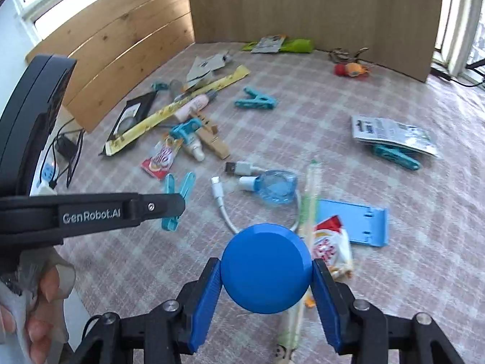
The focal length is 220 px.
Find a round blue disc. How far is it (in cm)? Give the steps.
Position in the image: (266, 263)
Edges: (228, 294), (304, 243)
Span in the image = sqrt((304 - 228)^2 + (294 - 243)^2) = 92 px
True span: about 4.7 cm
Distance from the camera = focal length * true span / span in the image = 220 * 4.7 / 92 = 11.2 cm
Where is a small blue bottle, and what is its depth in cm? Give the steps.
Position in the image: (276, 187)
Edges: (241, 187), (296, 187)
Span in the image = 296 - 241 = 55 px
True span: about 5.2 cm
Distance from the camera = focal length * true span / span in the image = 220 * 5.2 / 55 = 20.8 cm
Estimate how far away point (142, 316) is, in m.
0.071
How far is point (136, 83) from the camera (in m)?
0.396
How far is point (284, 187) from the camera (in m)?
0.200
